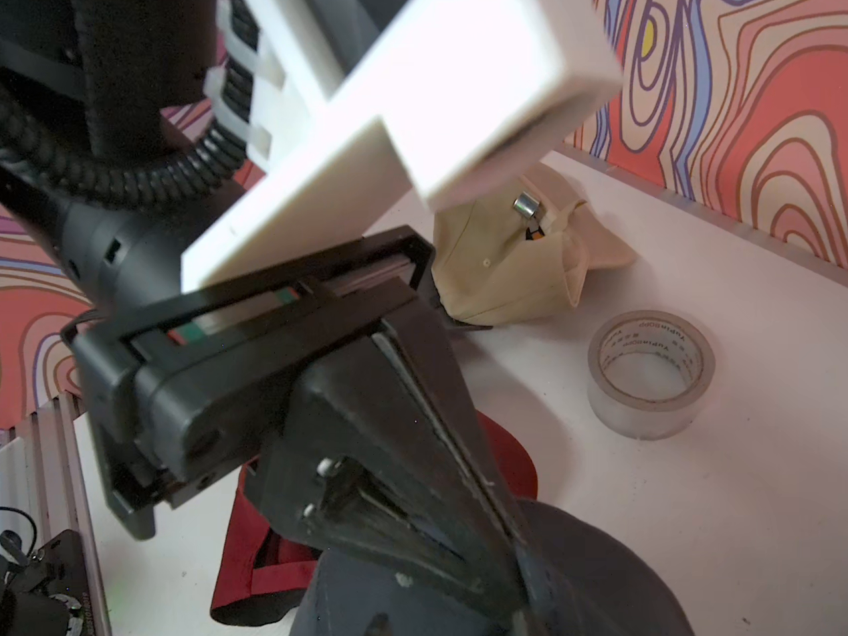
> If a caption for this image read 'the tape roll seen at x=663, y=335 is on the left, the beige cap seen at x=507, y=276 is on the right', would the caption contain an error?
yes
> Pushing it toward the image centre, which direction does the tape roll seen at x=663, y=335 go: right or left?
left
